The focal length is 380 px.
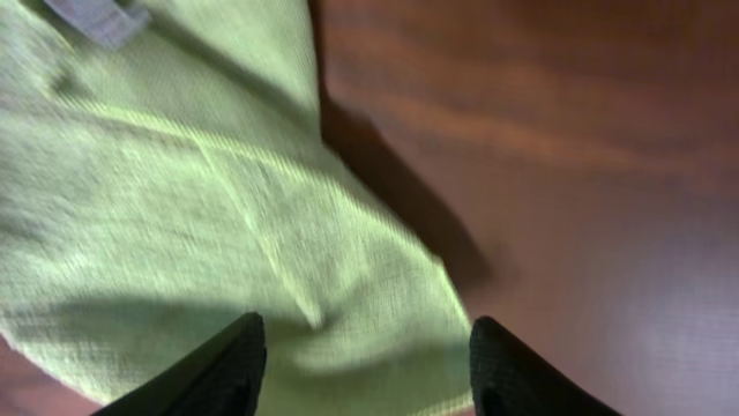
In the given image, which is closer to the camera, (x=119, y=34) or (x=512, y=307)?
(x=119, y=34)

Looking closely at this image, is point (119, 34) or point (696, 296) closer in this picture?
point (119, 34)

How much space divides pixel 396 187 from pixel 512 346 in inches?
5.20

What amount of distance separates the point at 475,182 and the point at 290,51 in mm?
114

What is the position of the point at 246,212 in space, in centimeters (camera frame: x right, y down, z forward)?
(-6.3, 0.3, 19.8)

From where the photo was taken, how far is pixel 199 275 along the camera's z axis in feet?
0.721

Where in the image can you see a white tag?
(104, 16)

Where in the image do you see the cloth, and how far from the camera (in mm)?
(173, 208), 205 mm

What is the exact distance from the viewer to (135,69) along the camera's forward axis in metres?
0.176

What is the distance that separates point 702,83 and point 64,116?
315 millimetres

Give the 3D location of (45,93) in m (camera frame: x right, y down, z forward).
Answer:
(-0.156, -0.055, 0.180)

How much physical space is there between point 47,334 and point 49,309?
0.050 feet

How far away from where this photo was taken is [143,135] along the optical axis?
0.190m

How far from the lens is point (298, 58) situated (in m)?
0.178

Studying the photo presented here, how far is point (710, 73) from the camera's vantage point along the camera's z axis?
17.8cm

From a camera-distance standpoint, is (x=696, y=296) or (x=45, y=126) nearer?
(x=45, y=126)

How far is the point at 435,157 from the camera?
0.640ft

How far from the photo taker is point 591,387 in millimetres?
251

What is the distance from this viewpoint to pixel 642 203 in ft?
0.665
